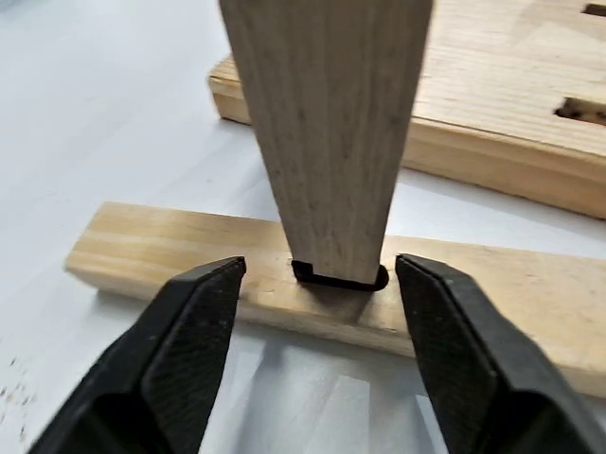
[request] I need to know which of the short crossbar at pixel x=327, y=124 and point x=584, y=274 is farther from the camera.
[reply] Point x=584, y=274
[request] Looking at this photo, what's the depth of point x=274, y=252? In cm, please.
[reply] 11.5 centimeters
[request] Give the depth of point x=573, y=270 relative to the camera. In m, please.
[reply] 0.099 meters
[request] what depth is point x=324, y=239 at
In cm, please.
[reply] 8.2 centimeters
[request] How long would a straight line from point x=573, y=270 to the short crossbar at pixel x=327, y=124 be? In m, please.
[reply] 0.104 meters
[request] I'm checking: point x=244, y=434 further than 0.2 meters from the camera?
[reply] No
